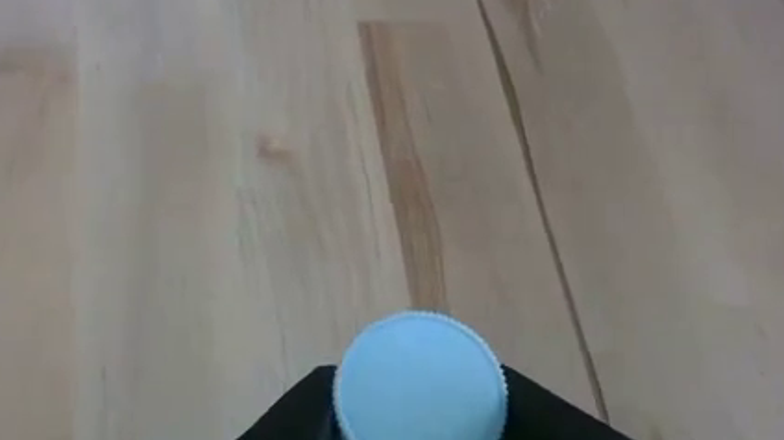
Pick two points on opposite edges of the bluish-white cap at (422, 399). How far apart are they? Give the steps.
Physical span ≈ 2.7 cm
Edge pixels: (334, 414), (508, 385)
Apparent span = √((508 − 334)² + (414 − 385)²) = 176 px
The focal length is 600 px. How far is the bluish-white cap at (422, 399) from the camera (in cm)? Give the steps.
Distance = focal length × physical span ÷ apparent span = 600 × 2.7 ÷ 176 = 9.2 cm
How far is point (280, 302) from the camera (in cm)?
15.9
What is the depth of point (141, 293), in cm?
15.6
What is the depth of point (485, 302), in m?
0.166
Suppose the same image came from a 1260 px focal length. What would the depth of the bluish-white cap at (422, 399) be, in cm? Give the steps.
Distance = focal length × physical span ÷ apparent span = 1260 × 2.7 ÷ 176 = 19.3 cm
